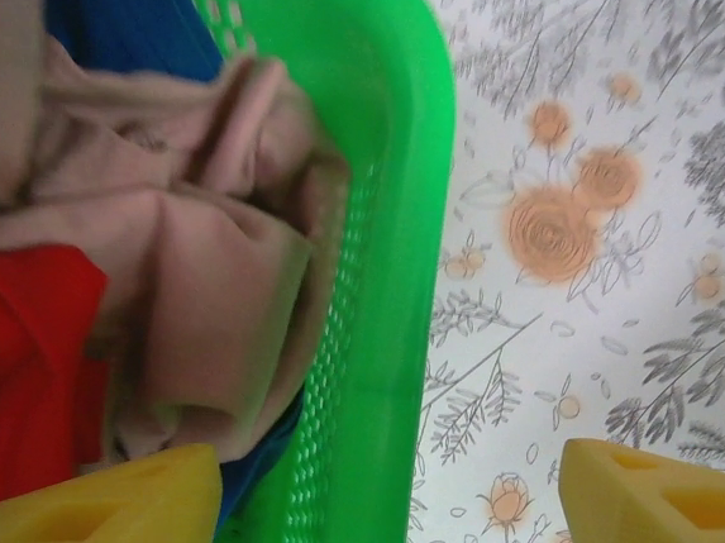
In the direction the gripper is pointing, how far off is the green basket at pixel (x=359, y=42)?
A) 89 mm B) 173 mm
A) 89 mm
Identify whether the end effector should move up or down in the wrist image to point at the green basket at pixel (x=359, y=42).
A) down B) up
B) up
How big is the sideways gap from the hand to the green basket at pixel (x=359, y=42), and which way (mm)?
8 mm to the left
